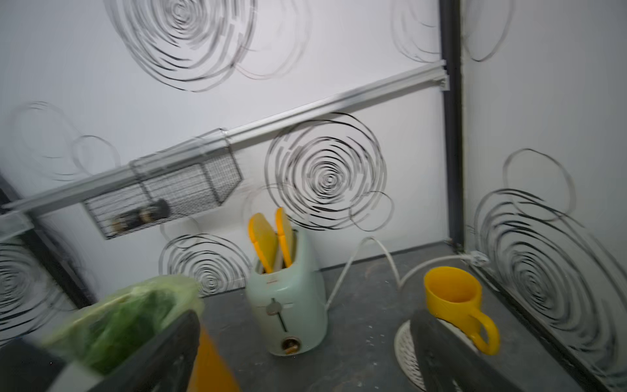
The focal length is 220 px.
Input: depth of the spot at (x=343, y=278)
a. 211 millimetres b. 419 millimetres c. 297 millimetres d. 591 millimetres
Output: d. 591 millimetres
Input: The spot at (x=159, y=287) is less than 200 millimetres from camera, true?
a. Yes b. No
Output: b. No
Input: how far away is the spot at (x=159, y=287) from the spot at (x=231, y=84)
a. 201 millimetres b. 95 millimetres c. 423 millimetres
Output: c. 423 millimetres
Input: Work out how far the spot at (x=533, y=323) is from the camera's viewpoint.
a. 285 millimetres b. 409 millimetres
Output: b. 409 millimetres
Input: How much distance separates the camera from the spot at (x=371, y=158)?
a. 573 millimetres b. 897 millimetres c. 366 millimetres
Output: a. 573 millimetres
Input: Say how far the spot at (x=297, y=148) is from the spot at (x=343, y=278).
a. 632 millimetres b. 1150 millimetres c. 347 millimetres
Output: c. 347 millimetres
